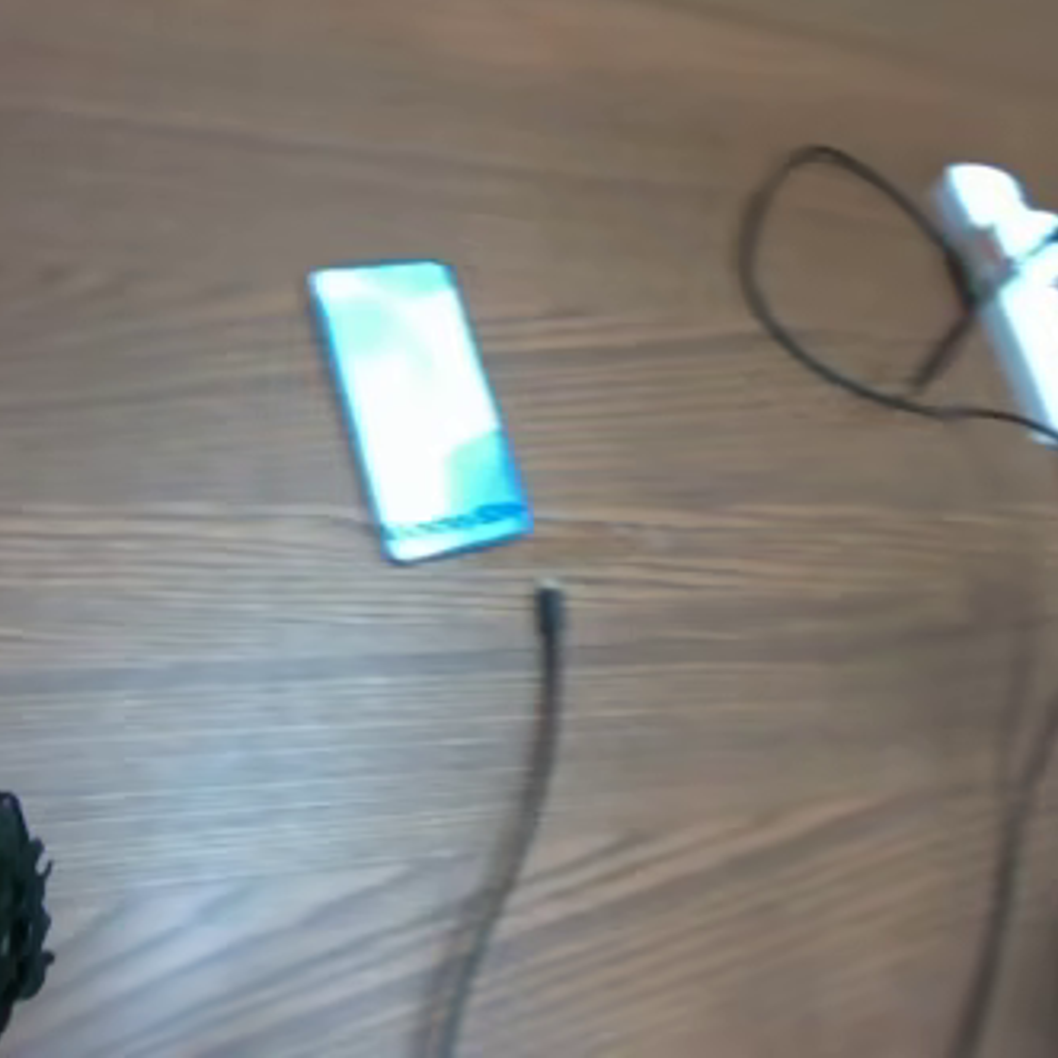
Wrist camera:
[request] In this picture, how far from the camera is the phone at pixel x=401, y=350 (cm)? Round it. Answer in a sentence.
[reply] From where the picture was taken, the phone at pixel x=401, y=350 is about 53 centimetres away.
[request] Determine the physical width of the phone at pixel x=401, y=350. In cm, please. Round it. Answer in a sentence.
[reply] A gripper closing on the phone at pixel x=401, y=350 needs an opening of about 8 centimetres.
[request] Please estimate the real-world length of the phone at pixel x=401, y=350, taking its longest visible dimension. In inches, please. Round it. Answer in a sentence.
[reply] The estimate for the length of the phone at pixel x=401, y=350 is 6 inches.
